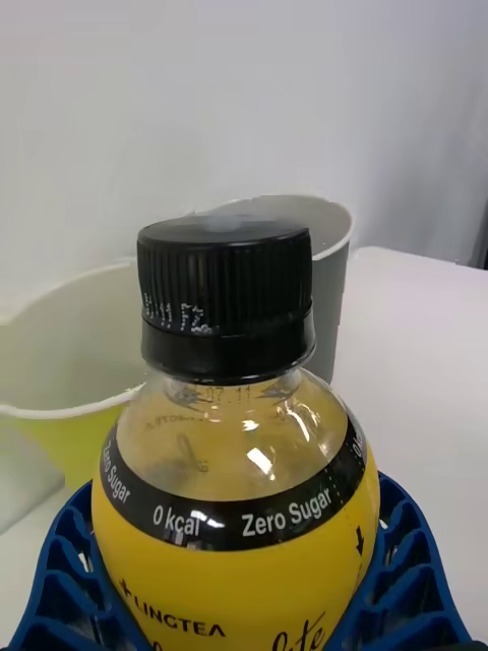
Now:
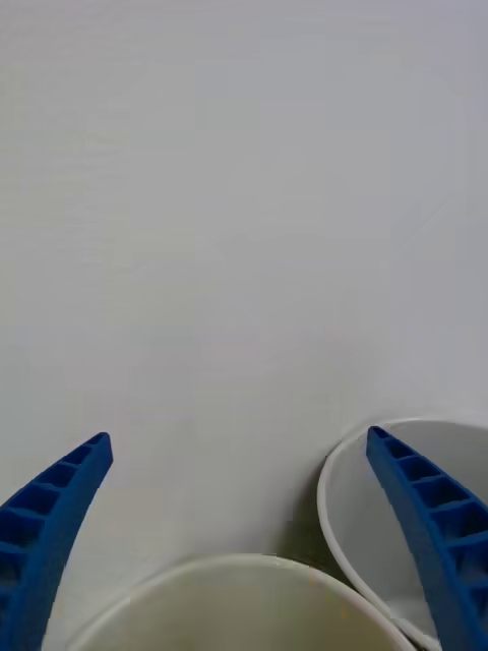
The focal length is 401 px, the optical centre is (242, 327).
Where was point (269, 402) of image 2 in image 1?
[122, 170]
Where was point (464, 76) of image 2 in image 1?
out of view
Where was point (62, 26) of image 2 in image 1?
out of view
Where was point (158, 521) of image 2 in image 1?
[56, 241]
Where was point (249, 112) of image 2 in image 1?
out of view
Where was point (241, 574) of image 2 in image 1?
[117, 273]
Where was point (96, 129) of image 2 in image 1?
out of view
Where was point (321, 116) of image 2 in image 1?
out of view
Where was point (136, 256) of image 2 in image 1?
out of view
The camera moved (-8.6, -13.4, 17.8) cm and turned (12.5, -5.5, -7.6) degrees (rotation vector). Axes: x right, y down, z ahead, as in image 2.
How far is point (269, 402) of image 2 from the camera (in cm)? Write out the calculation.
Same point in image 1: (122, 170)
Lens distortion: small
Without the rotation = (122, 170) rotated by (-12.5, 5.5, 7.6) degrees = (183, 256)
Shift in y = 256 - 402 = -146 px
Pixels from centre = 256 - 327 = -71 px
Depth = (focal length * move down - pixels from centre * move ahead) / shift = (401 * (-13.4) - (-71) * 17.8) / (-146) = (-5373.4 - (-1263.8)) / (-146) = -4109.6 / (-146) = 28.1 cm
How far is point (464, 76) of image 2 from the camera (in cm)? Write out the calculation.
Same point in image 1: out of view, so can't triangulate
Estimated depth ≈ 33.2 cm
